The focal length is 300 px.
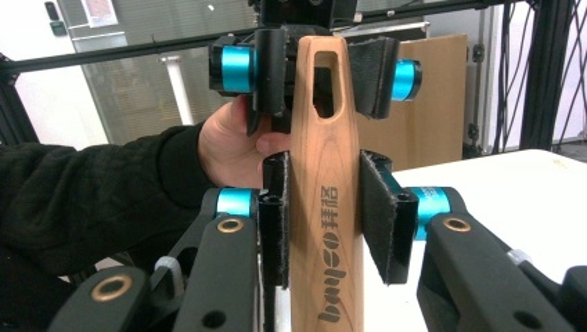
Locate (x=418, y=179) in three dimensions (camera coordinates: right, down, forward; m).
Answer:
(0.244, 0.026, 0.583)

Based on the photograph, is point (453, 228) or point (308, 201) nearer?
point (453, 228)

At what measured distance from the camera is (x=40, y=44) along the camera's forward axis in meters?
2.112

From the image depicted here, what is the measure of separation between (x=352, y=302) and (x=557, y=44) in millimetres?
1521

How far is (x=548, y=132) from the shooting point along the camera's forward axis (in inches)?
48.91

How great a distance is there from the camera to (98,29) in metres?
2.244

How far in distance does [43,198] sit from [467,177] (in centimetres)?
63.2

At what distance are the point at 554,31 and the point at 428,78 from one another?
69.2 centimetres

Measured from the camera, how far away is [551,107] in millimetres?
1210

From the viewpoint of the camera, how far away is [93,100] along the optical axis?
2.179 meters

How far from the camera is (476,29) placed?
71.28 inches

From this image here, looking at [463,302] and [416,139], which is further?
[416,139]

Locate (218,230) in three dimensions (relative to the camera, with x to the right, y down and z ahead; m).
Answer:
(-0.017, 0.014, 0.066)

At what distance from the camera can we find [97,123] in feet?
7.155

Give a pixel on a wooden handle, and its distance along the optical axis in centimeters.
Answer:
(326,172), 9.2 centimeters

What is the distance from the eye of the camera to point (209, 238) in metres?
0.063

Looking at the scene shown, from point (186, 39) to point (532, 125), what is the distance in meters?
1.417

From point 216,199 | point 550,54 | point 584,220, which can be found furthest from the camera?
point 550,54
